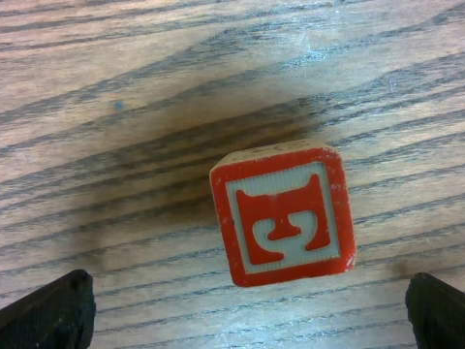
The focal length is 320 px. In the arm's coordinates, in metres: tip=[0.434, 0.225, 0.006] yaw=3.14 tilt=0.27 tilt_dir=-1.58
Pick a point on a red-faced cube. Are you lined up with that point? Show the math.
Red-faced cube: pixel (283, 225)
Going straight down, the gripper lands at: (257, 270)
Offset right in the image ≈ 0.006 m
Offset up in the image ≈ 0.027 m
Image right, in the arm's axes = (cos(yaw), sin(yaw)) = (cos(3.14), sin(3.14)) = (-1.000, 0.002)
Image up, in the arm's axes = (-sin(yaw), cos(yaw)) = (-0.002, -1.000)
Move = offset right · image right + offset up · image up = 0.006 · (-1.000, 0.002) + 0.027 · (-0.002, -1.000) = (-0.006, -0.027) m
New position = tip + move = (0.434, 0.225) + (-0.006, -0.027) = (0.428, 0.198) m
Length of the move = √((-0.006)² + (-0.027)²) = 0.028 m
Lined up (within 0.02 m)? 0.028 ≥ 0.02, so no
